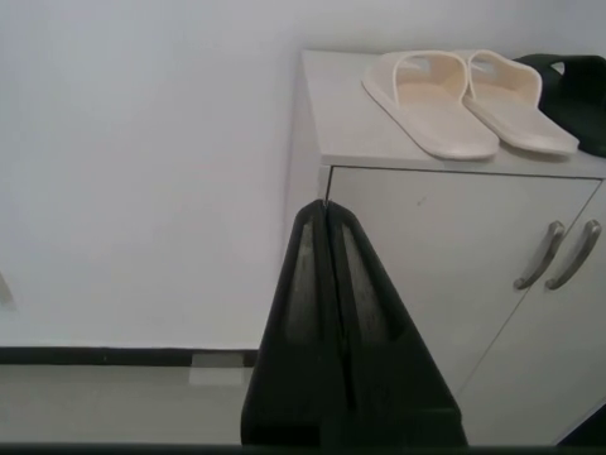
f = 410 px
real distance point (506, 358) to point (248, 228): 48 cm
camera-nearest of point (338, 96) and point (248, 228): Point (338, 96)
estimated depth of point (486, 321): 54 cm
lens-to-point (514, 218) distance: 42 cm
point (506, 358) camera range: 60 cm
closer: point (158, 310) or point (235, 182): Point (235, 182)
